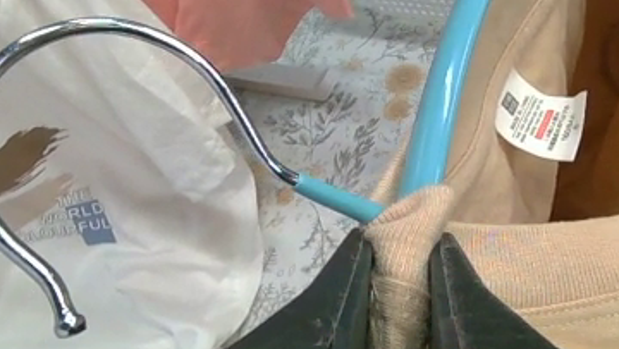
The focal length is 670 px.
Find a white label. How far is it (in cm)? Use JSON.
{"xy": [540, 124], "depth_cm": 20.3}
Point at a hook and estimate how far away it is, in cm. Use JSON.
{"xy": [361, 210], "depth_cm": 14.2}
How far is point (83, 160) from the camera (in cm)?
59.3
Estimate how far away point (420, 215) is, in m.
0.13
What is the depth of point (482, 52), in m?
0.19
